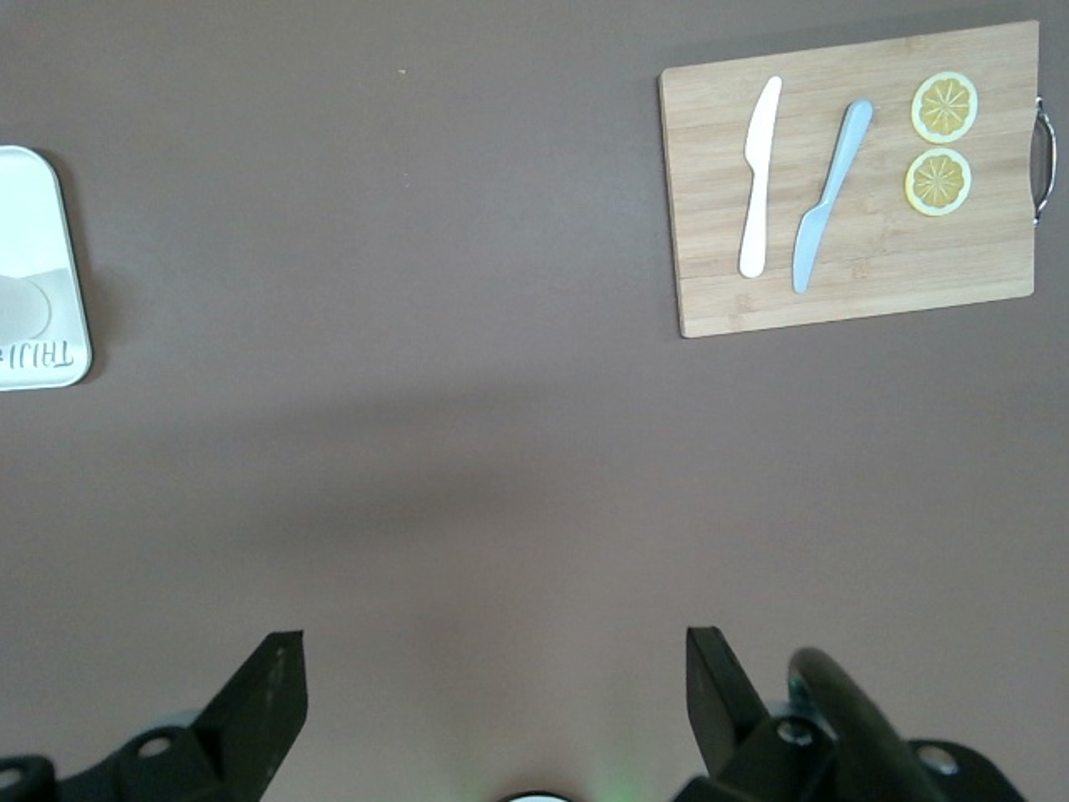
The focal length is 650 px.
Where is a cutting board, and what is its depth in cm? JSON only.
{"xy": [889, 259], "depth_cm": 59.4}
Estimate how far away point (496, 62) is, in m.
0.577
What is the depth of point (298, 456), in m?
0.640
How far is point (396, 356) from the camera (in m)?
0.623
